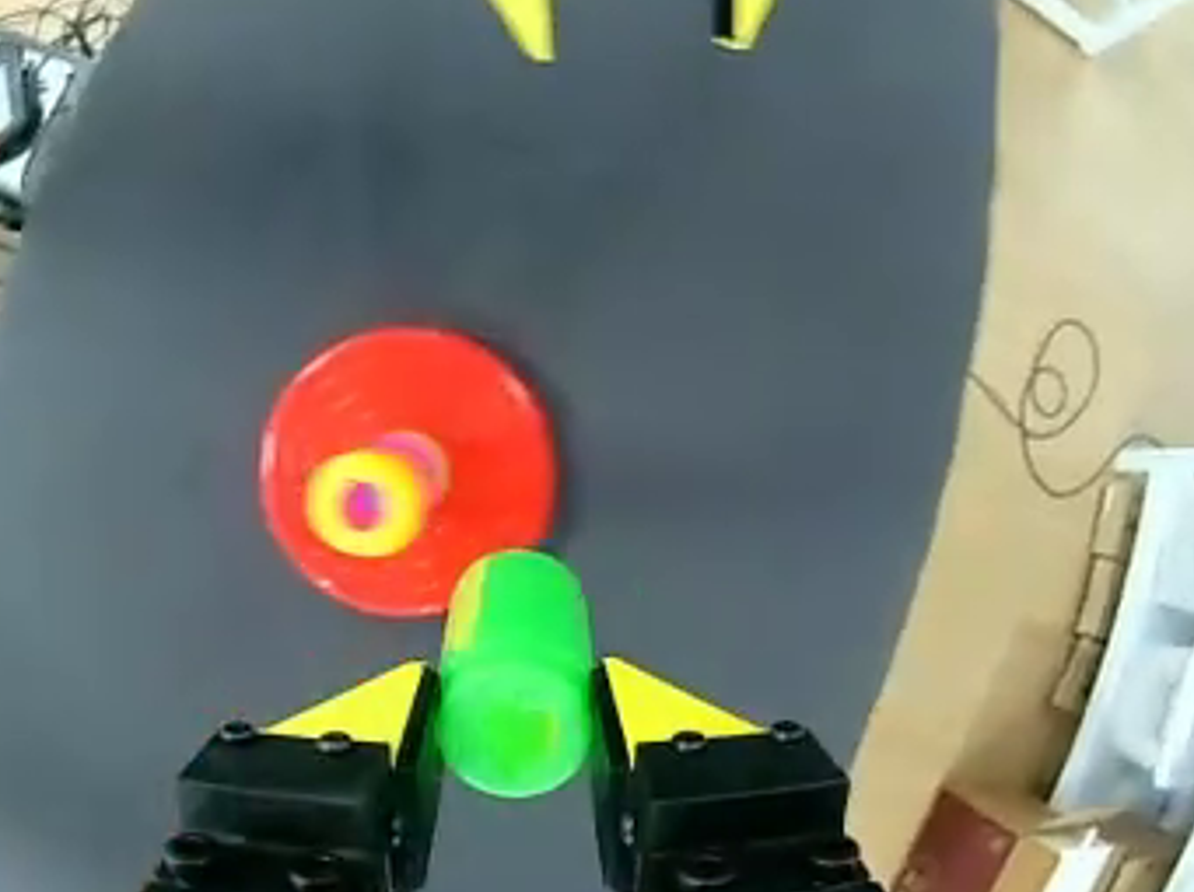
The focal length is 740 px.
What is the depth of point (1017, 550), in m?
1.236
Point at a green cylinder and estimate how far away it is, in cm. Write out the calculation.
Location: (516, 645)
Edges: (442, 673), (589, 673)
Span in the image = 589 − 442 = 147 px
Physical span ≈ 2.2 cm
Distance from the camera = focal length × physical span ÷ span in the image = 740 × 2.2 ÷ 147 = 11.1 cm
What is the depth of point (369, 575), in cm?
41.7
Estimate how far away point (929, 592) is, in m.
1.217
